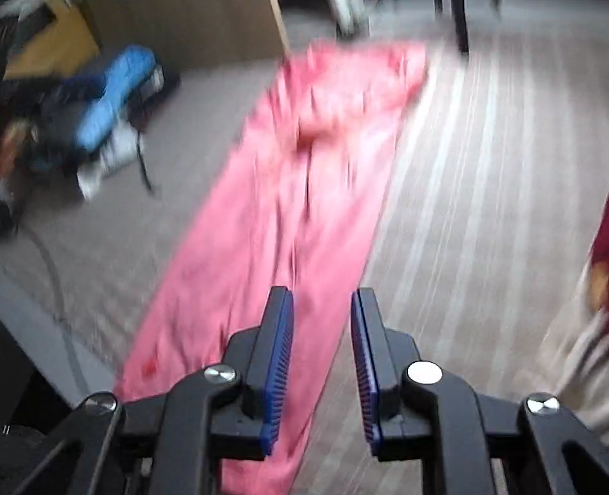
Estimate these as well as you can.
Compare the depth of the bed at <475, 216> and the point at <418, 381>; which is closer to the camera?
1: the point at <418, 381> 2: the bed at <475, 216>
1
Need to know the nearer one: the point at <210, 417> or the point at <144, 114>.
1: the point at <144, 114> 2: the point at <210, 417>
2
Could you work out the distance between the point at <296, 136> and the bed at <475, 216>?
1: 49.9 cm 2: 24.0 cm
2
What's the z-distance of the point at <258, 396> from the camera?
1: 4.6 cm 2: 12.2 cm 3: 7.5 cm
3
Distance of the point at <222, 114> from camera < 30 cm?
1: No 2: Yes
1
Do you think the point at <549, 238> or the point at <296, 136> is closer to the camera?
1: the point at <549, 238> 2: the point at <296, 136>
1
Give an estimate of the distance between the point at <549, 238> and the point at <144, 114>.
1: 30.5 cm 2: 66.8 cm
2
